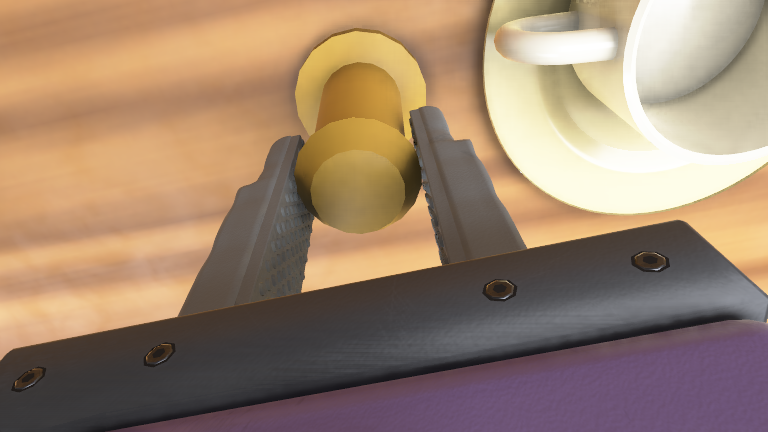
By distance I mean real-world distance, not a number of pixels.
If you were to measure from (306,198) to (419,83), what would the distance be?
0.321ft

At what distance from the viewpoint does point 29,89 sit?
8.87 inches

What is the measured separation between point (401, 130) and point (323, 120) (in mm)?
27

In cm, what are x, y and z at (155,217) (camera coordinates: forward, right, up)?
(26.1, -12.1, -0.1)

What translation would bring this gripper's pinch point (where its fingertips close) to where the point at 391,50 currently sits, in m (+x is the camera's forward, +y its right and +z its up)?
(0.029, 0.011, 0.048)

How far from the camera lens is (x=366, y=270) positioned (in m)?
0.283

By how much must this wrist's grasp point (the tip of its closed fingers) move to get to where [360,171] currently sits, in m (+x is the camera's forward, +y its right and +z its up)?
(-0.044, 0.002, -0.011)

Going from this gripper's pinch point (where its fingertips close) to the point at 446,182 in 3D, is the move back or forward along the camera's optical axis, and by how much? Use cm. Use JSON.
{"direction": "back", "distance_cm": 6.2}

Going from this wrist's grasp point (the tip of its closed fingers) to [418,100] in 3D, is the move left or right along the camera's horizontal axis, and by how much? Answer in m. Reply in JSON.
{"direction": "right", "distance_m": 0.024}

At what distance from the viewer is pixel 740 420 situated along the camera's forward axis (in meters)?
0.046

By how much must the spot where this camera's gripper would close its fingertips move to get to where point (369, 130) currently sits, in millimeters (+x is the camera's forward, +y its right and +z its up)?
(-42, 4, 1)

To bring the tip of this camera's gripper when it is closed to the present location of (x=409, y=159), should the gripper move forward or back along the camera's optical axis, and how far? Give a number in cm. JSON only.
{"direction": "back", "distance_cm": 3.7}

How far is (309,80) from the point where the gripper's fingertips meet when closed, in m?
0.055

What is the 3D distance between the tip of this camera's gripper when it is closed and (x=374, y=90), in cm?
2.3

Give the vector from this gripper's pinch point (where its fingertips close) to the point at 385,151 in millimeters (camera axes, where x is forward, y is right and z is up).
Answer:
(-43, 9, -6)

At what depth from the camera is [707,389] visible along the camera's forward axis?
0.161 feet

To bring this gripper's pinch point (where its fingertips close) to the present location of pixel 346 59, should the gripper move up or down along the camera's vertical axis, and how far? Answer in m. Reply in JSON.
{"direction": "up", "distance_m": 0.043}

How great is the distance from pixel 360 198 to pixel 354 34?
0.099 m

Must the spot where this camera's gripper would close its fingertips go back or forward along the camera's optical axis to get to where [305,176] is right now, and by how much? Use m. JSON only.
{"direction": "back", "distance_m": 0.038}

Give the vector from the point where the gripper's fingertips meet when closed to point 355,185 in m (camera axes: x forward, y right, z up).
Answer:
(-0.043, 0.000, -0.015)
